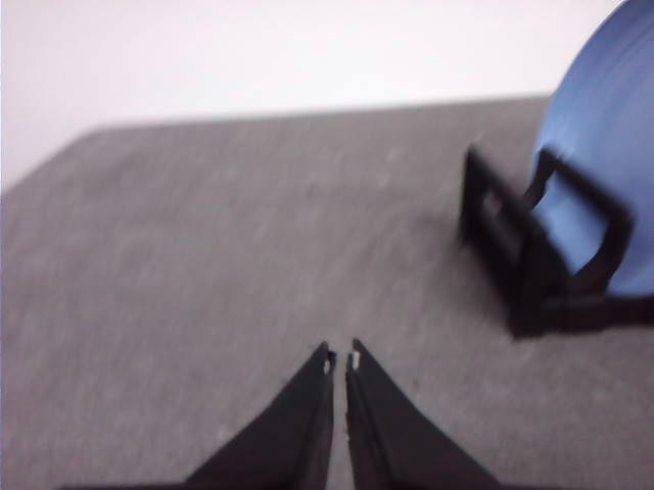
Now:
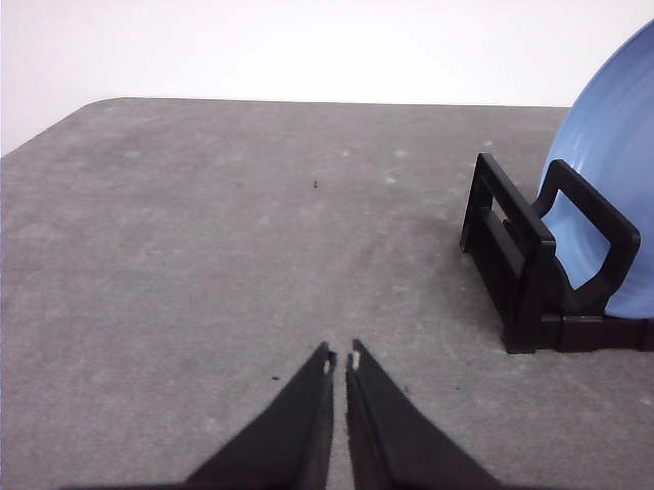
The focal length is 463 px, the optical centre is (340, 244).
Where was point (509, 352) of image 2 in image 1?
[517, 338]
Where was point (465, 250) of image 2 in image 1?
[464, 242]
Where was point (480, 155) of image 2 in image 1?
[470, 151]
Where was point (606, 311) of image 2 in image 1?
[608, 291]
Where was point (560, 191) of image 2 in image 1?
[553, 176]
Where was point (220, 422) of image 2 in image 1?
[230, 428]
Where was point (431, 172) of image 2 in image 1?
[425, 170]
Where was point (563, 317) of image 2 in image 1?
[565, 301]
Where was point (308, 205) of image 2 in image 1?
[305, 212]
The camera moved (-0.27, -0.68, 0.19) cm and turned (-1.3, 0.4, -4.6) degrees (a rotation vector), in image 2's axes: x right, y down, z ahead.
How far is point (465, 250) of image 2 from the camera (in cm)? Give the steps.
In image 1: (464, 242)
Lens distortion: small
Corrected for the turn = (464, 242) rotated by (1.3, -0.4, 4.6) degrees = (461, 241)
Parallax in y = 241 − 250 = -9 px, too small to triangulate
Depth by eye ≈ 36.6 cm
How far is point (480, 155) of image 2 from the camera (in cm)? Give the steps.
In image 1: (470, 151)
Lens distortion: small
Corrected for the turn = (470, 151) rotated by (1.3, -0.4, 4.6) degrees = (475, 151)
Parallax in x = 475 − 480 = -5 px, too small to triangulate
Depth by eye ≈ 33.3 cm
